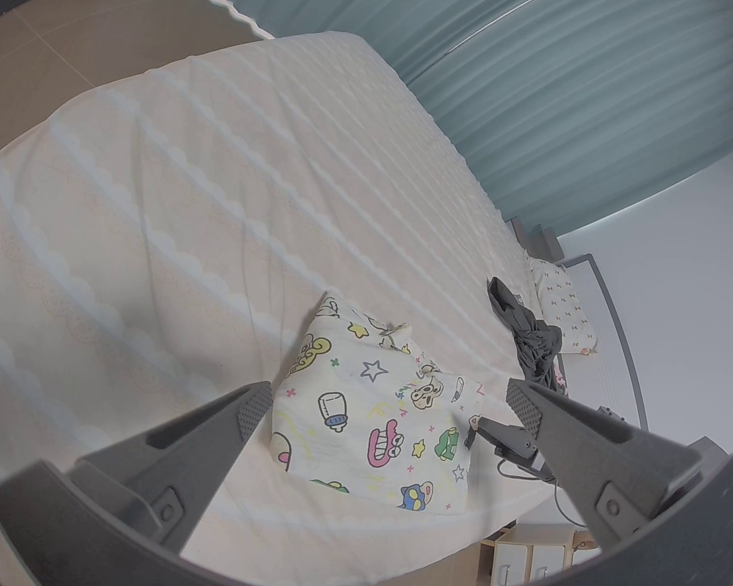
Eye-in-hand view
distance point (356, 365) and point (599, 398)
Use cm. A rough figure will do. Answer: 165
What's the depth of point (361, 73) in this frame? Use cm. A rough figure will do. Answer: 59
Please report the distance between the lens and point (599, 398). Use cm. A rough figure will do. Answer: 104
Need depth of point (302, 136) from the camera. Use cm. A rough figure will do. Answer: 34
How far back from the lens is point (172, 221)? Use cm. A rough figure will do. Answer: 19
